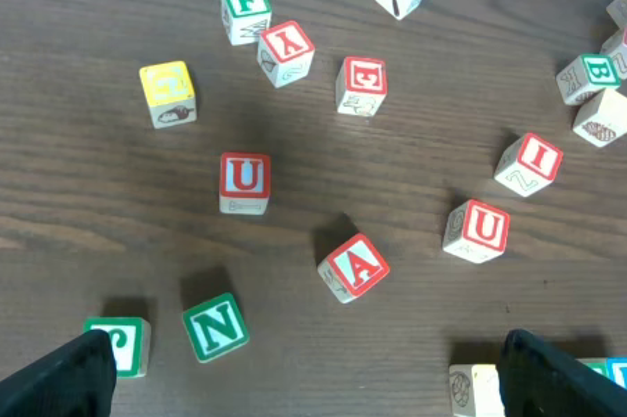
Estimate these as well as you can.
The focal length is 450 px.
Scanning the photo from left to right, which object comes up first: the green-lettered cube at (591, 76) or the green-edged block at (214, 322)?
the green-edged block
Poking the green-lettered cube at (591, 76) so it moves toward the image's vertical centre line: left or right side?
right
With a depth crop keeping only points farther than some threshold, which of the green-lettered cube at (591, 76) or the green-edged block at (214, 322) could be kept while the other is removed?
the green-lettered cube
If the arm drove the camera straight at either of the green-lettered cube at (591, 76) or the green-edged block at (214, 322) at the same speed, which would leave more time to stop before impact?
the green-lettered cube
